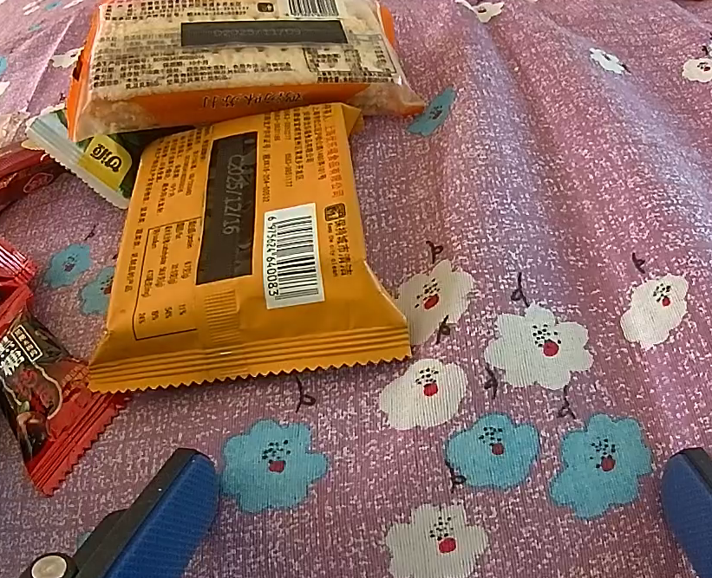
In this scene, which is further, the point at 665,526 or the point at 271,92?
the point at 271,92

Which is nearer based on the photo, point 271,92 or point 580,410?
point 580,410

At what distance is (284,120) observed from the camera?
0.165m

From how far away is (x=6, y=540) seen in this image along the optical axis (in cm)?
11.0

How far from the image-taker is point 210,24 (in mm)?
165

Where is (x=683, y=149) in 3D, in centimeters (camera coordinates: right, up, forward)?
(11.2, 5.0, 15.6)

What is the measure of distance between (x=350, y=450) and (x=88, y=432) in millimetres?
71

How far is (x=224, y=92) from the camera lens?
0.157 meters

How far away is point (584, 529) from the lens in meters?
0.095

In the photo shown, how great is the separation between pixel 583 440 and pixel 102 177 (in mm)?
165

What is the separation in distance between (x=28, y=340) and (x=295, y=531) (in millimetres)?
92

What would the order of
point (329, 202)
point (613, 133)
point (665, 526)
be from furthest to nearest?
1. point (613, 133)
2. point (329, 202)
3. point (665, 526)

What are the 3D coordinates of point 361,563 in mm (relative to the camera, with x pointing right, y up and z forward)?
(0, -56, 99)

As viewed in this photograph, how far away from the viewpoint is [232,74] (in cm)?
15.7

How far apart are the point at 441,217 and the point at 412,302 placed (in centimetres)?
2.9

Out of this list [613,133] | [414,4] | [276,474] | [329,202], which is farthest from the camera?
[414,4]

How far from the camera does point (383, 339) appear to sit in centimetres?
12.5

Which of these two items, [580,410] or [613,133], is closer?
[580,410]

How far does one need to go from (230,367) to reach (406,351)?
4.3 cm

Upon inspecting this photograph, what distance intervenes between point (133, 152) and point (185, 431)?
97mm

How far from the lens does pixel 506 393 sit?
0.378 feet

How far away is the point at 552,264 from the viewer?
0.134 meters

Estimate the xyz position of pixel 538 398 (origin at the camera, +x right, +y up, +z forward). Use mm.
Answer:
(41, -25, 114)
